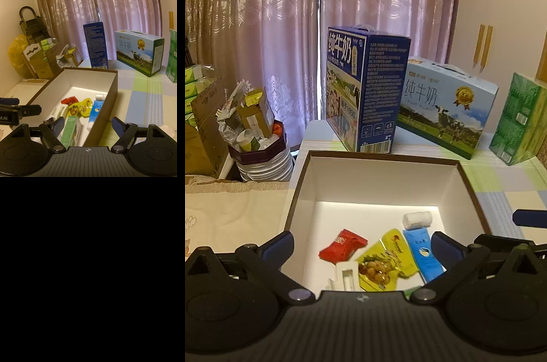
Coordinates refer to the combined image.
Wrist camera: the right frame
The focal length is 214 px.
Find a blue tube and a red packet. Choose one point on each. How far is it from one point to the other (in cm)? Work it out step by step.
Blue tube: pixel (424, 255), depth ≈ 32.1 cm
Red packet: pixel (344, 246), depth ≈ 30.8 cm
Difference across the image ≈ 12.9 cm
Depth difference = 32.1 − 30.8 = 1.3 cm
Total distance = √(difference across the image² + depth difference²) = √(12.9² + 1.3²) = 13.0 cm
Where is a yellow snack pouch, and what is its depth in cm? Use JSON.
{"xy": [386, 263], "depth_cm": 29.7}
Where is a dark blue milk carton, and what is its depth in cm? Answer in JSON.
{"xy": [365, 92], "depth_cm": 36.6}
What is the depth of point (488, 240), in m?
0.159
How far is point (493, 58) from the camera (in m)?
0.731
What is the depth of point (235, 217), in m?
0.660
